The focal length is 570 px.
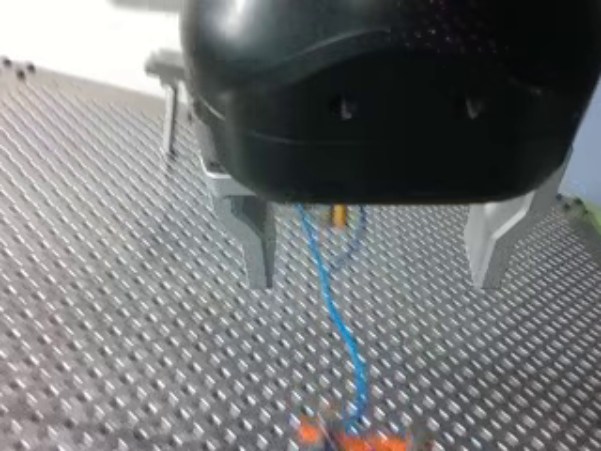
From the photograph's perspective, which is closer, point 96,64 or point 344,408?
point 344,408

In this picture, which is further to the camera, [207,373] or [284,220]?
[284,220]

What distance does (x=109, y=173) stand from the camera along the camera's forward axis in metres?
0.59

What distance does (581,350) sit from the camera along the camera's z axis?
1.681 feet

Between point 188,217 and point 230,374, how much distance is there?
0.20 meters

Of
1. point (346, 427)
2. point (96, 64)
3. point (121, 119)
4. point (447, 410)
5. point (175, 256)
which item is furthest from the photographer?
point (96, 64)

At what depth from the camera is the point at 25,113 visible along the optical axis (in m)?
0.66

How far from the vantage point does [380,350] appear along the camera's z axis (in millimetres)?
452

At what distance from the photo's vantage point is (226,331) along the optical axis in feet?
1.42

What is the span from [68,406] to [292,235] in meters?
0.27

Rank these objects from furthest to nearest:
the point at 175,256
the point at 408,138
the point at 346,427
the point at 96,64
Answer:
the point at 96,64 → the point at 175,256 → the point at 346,427 → the point at 408,138

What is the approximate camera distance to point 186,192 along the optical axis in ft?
1.95

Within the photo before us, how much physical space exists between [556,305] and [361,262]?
0.21 meters

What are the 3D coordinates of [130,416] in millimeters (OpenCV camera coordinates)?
(-104, 117, 354)

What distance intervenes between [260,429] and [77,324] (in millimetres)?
150

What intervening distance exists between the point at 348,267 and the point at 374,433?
19.1cm

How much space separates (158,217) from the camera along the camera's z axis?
1.783 feet

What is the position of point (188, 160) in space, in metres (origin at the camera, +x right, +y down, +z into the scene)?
(-0.126, -0.073, 0.653)

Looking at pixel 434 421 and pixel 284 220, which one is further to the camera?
pixel 284 220

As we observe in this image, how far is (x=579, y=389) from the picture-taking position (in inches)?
18.30

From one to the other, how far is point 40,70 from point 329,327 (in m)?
0.56

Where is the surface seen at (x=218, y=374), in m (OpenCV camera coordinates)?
(-0.057, 0.104, 0.398)

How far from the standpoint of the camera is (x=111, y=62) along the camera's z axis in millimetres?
858
